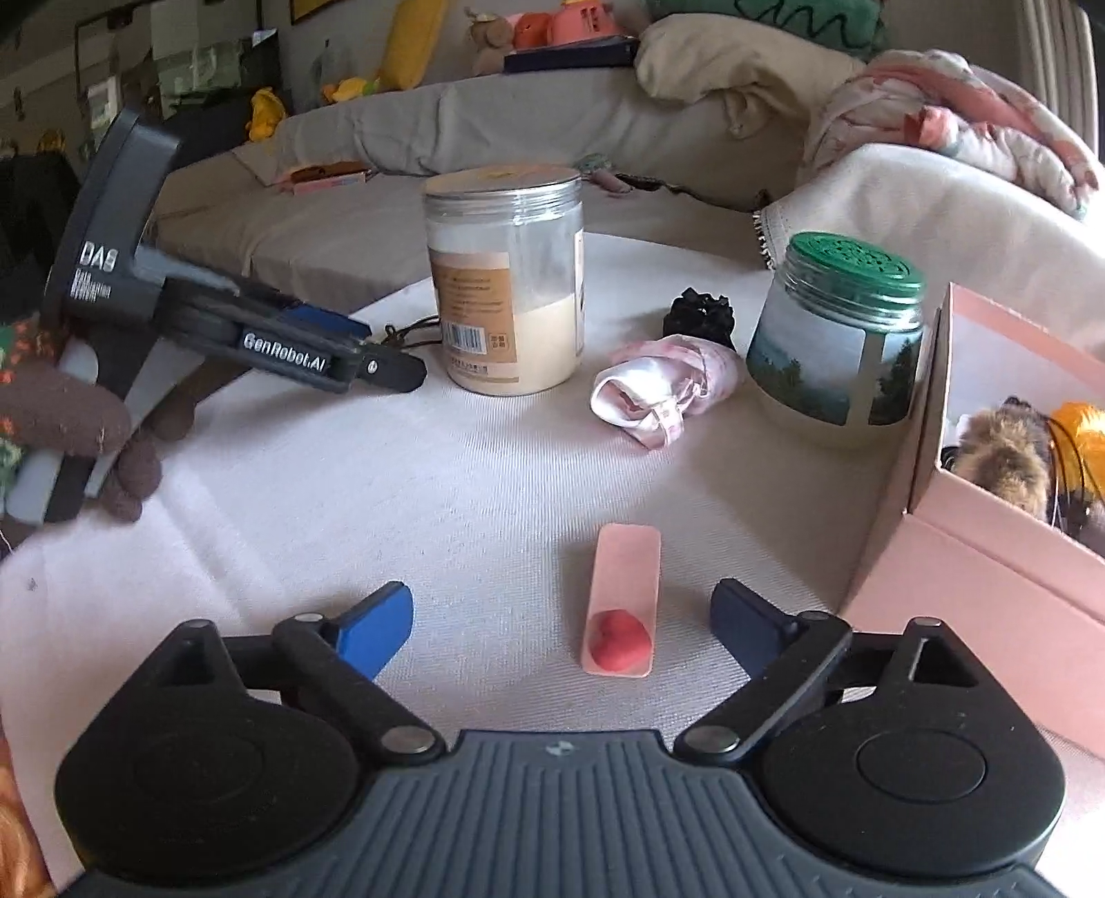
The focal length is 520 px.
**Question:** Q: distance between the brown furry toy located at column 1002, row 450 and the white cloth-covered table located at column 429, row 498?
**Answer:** About 23.5 cm

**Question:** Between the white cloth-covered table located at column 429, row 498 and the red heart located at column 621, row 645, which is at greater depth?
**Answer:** The white cloth-covered table

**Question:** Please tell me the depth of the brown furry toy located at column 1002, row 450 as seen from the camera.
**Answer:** About 15.0 cm

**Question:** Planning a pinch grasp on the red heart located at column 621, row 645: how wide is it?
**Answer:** About 1.7 cm

